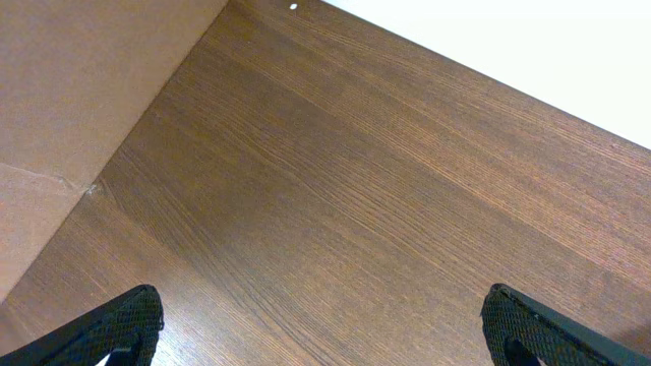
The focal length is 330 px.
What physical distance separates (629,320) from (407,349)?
0.766 feet

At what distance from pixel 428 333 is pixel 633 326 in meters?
0.21

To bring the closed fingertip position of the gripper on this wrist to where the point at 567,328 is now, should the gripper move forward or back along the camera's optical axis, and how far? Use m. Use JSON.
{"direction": "back", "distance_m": 0.029}

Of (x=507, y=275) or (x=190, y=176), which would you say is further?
(x=190, y=176)

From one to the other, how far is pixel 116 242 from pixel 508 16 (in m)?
0.57

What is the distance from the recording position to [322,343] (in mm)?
390

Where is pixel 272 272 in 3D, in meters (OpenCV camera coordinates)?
(-0.070, 0.113, 0.420)

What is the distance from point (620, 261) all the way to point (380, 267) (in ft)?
0.86

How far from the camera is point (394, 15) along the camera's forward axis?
447 millimetres

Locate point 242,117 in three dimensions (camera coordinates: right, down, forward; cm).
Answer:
(-12.3, -9.7, 48.0)

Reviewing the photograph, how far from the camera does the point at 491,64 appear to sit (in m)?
0.42

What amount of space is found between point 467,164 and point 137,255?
0.46 metres

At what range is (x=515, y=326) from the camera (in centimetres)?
8.0

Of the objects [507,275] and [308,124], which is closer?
[507,275]

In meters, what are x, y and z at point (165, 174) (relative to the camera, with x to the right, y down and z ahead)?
(-0.235, -0.014, 0.479)

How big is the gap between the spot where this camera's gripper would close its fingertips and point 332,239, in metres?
0.32

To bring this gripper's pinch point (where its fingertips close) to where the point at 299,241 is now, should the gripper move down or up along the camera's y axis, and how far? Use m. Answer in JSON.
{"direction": "down", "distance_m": 0.040}

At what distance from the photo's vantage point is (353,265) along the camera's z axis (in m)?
0.41

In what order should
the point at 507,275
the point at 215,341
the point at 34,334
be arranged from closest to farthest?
1. the point at 507,275
2. the point at 215,341
3. the point at 34,334

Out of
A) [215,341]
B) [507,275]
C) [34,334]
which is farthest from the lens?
[34,334]

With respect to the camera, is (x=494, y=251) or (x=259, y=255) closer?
(x=494, y=251)

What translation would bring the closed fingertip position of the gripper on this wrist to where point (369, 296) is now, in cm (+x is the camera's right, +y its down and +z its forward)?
(5.2, 10.1, 29.9)

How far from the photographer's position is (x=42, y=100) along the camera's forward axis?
38.0 cm

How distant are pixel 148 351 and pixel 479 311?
1.220 feet

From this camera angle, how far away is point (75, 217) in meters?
0.49

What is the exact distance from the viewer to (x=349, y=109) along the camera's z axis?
1.496ft

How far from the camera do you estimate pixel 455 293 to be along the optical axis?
0.38 m
